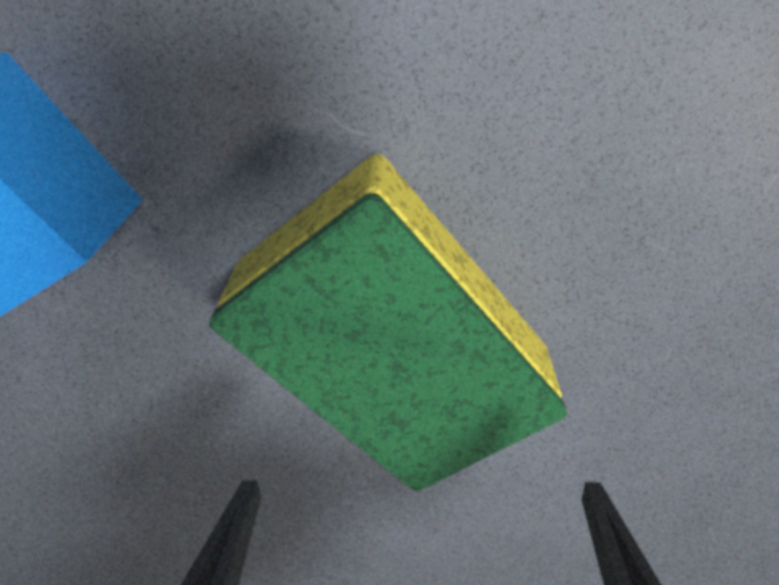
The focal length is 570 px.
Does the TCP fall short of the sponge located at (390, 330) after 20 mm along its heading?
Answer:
yes
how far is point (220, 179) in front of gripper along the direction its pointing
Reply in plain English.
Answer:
The gripper's remaining advance to be level with point (220, 179) is 69 mm.
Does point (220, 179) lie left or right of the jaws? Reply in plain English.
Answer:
For alignment with point (220, 179), the direction of travel is left.
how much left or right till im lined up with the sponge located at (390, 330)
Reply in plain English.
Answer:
Taken left-right from the claw, the sponge located at (390, 330) is located 8 mm left.
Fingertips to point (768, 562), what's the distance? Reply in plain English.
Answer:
Point (768, 562) is located 228 mm from the end effector's fingertips.
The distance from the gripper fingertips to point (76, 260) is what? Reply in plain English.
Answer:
Point (76, 260) lies roughly 93 mm from the fingertips.
